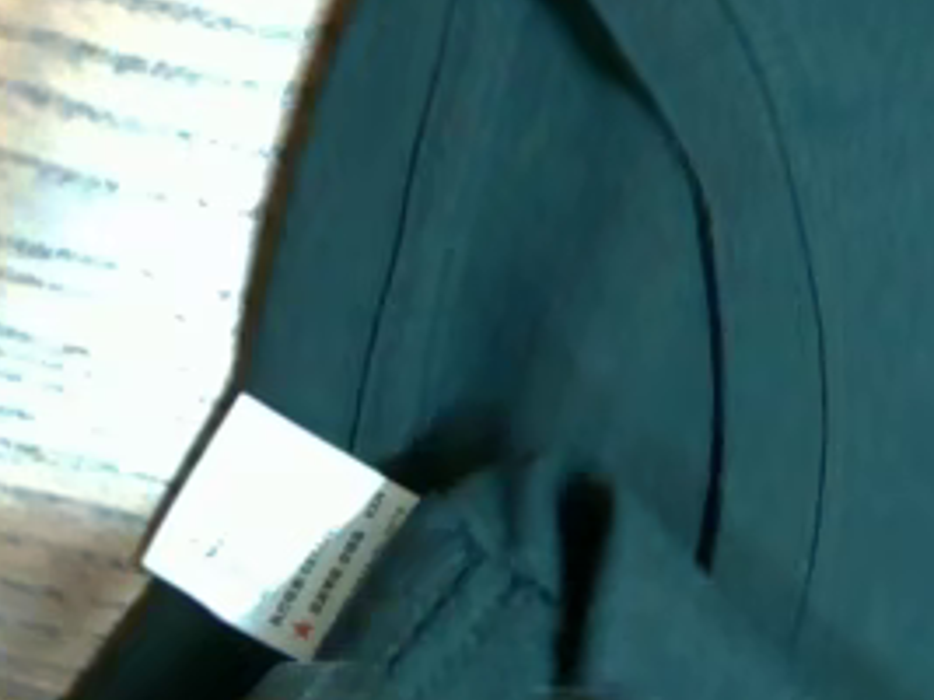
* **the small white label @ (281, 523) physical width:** 3 centimeters
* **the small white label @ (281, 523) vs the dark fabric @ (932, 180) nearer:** the small white label
